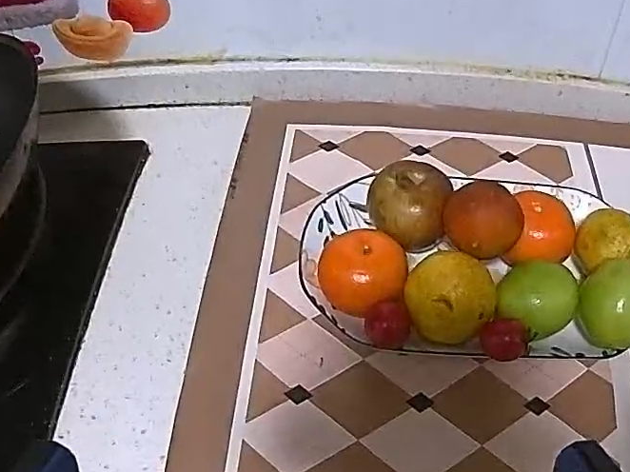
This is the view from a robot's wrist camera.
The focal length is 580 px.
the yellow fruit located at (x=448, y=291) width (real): 58 millimeters
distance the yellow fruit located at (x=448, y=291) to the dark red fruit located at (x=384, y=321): 45 millimeters
